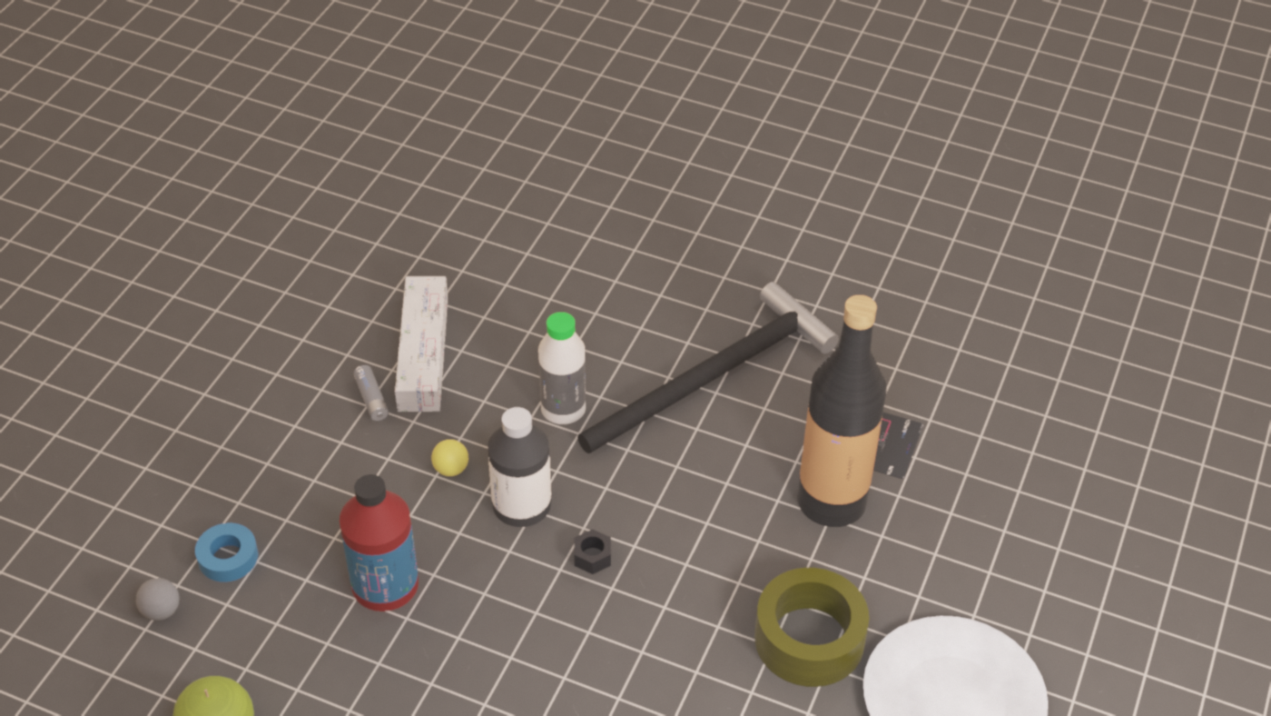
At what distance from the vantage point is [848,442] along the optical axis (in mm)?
1804

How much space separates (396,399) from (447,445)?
0.105 m

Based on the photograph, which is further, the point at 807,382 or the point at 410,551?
the point at 807,382

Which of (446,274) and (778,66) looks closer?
(446,274)

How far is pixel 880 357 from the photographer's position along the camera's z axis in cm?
207.7

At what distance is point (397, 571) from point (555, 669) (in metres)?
0.187

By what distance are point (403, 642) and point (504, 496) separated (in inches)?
7.31

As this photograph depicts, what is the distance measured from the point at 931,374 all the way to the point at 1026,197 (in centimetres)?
34.2

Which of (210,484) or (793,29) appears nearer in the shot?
(210,484)

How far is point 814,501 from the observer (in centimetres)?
188.9

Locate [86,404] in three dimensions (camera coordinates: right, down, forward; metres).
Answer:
(-0.622, 0.053, 2.014)

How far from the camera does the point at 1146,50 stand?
2475 millimetres

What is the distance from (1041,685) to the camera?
175.7 centimetres

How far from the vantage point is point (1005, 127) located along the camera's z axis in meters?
2.360

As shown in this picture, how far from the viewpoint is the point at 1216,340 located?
2.102 metres

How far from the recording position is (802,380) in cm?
205.2

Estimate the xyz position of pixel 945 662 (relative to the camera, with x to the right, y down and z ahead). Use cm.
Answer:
(31.2, 30.7, 179.0)
